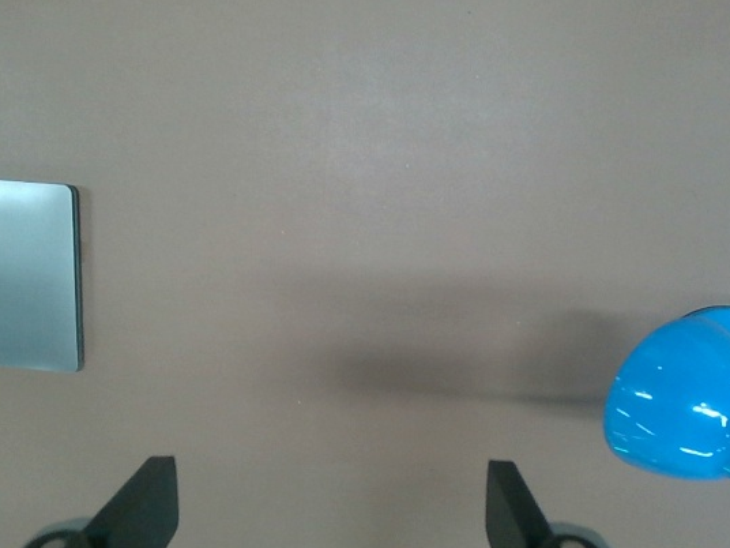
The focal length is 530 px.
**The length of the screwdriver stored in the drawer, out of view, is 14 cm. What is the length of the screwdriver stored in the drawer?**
14 cm

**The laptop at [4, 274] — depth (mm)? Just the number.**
589

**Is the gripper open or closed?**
It is open.

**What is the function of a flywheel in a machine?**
A flywheel stores rotational energy and helps to keep the speed of a machine steady.

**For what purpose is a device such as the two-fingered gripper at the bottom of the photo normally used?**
It is normally used to grasp and hold objects.

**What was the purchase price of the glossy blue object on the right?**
The photo cannot show that.

